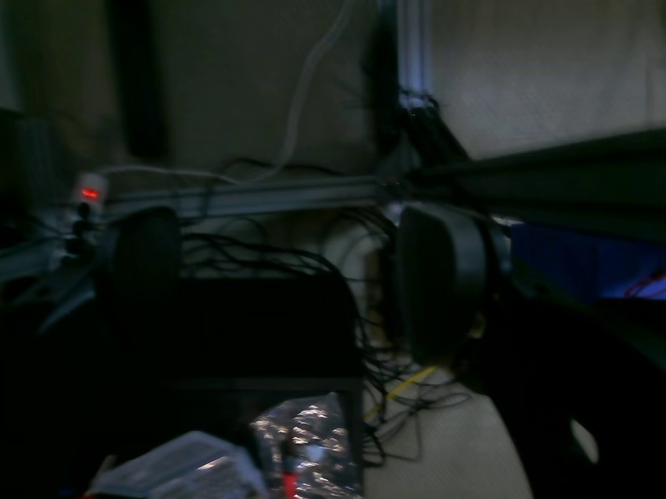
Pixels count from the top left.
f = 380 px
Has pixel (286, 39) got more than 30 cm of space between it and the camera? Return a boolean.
true
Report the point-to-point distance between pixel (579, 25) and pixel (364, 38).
38.8 cm
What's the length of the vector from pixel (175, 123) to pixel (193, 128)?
3.4 cm
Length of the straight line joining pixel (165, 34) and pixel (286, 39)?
21.6 cm
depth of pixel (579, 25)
71.1 cm
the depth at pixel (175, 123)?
67.2 cm
